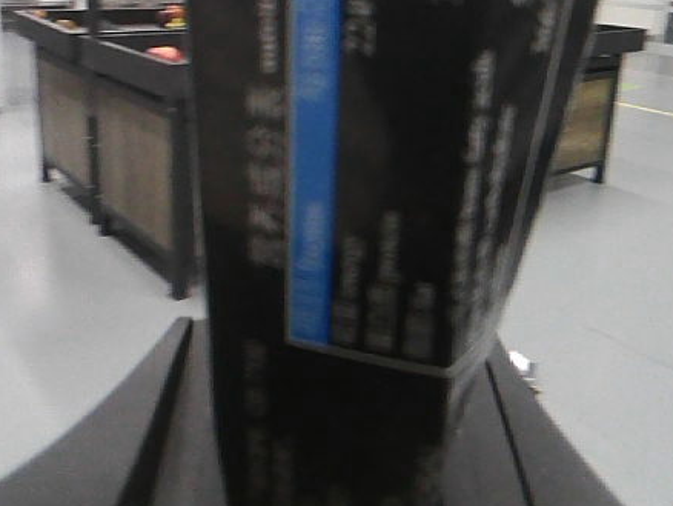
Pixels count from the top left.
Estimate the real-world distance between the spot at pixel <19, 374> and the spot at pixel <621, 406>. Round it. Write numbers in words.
One hundred fifty centimetres.

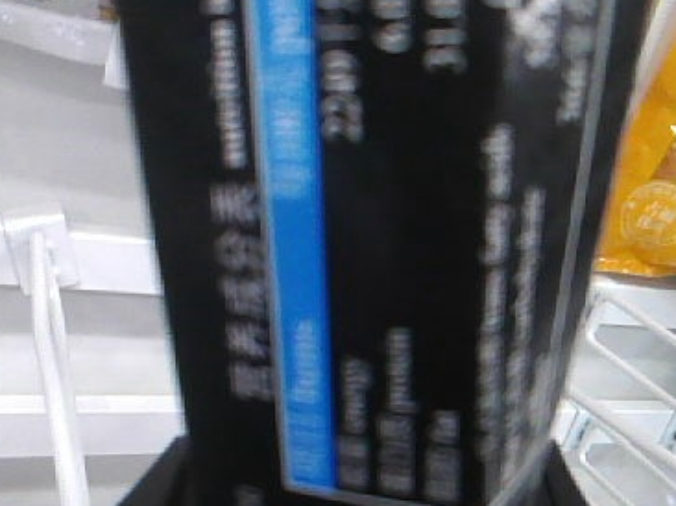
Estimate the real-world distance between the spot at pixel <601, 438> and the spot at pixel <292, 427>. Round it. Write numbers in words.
Sixty-four centimetres.

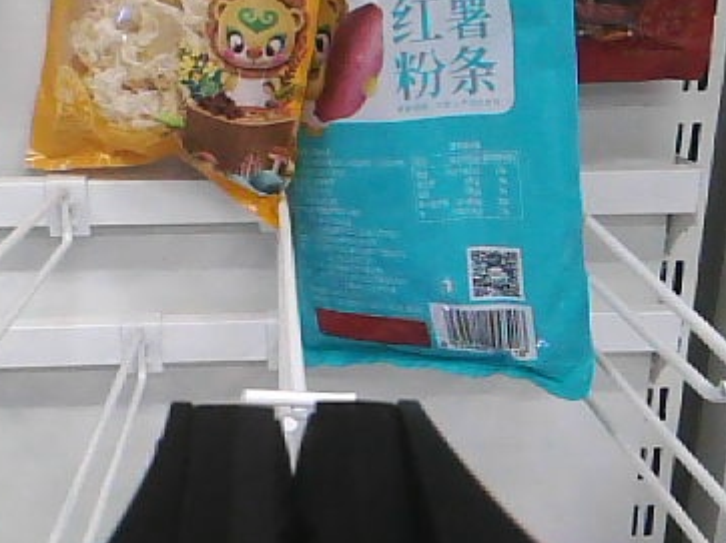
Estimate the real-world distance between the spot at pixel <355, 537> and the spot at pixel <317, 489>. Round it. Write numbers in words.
One centimetre.

